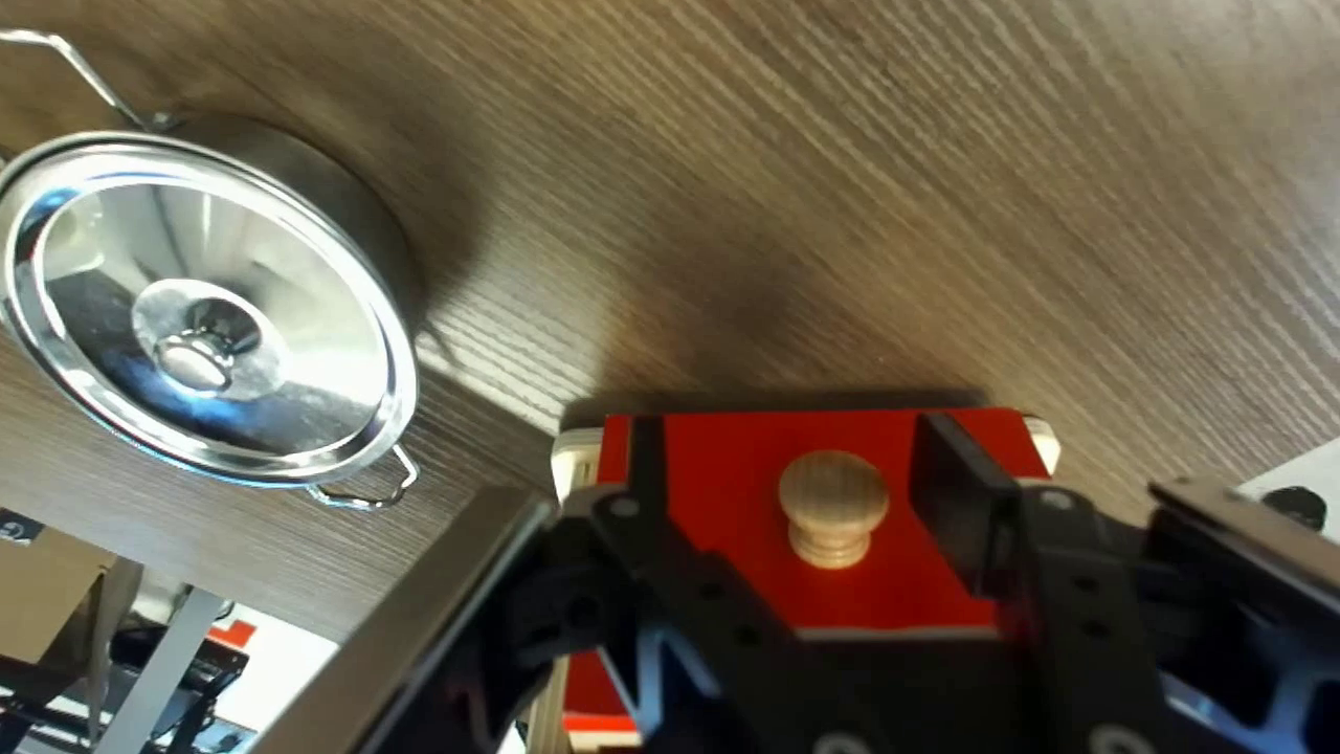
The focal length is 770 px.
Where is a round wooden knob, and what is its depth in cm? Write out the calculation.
Position in the image: (832, 496)
Opposite edges: (833, 450), (833, 570)
Size in pixels = 570 − 450 = 120 px
True size ≈ 2.8 cm
Distance from the camera = focal length × true size ÷ size in pixels = 770 × 2.8 ÷ 120 = 18.0 cm
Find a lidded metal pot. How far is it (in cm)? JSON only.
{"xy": [208, 315], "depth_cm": 18.3}
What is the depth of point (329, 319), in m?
0.183
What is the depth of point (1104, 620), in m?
0.089
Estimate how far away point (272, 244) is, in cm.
17.1
